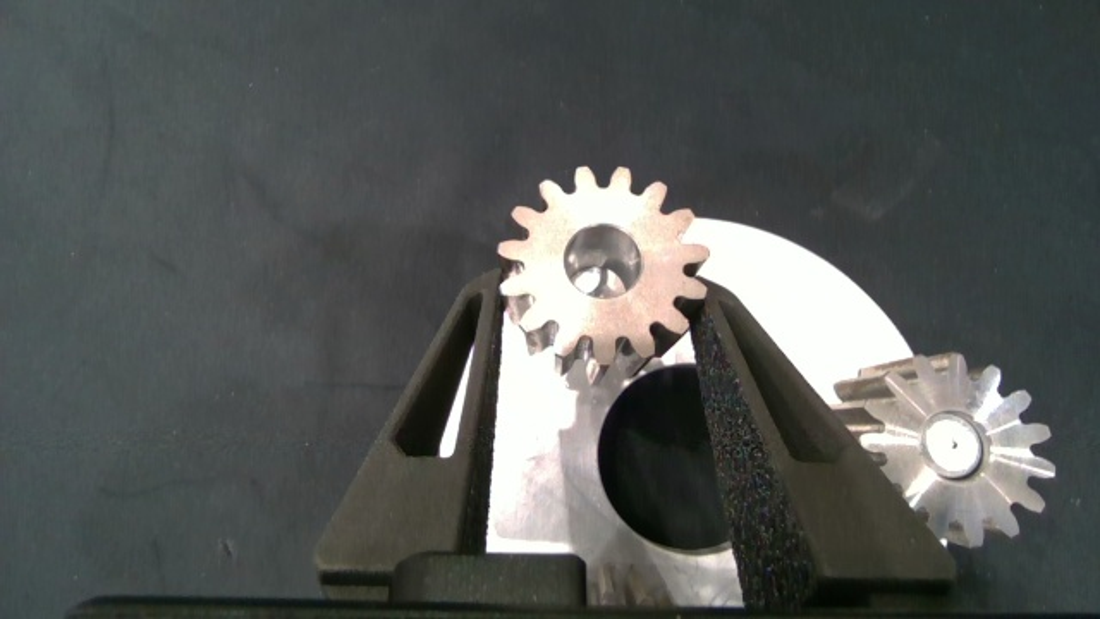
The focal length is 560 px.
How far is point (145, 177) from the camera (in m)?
0.184
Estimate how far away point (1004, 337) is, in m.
0.162
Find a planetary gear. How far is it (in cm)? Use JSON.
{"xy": [574, 260], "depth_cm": 11.5}
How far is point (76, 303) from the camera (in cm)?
17.5
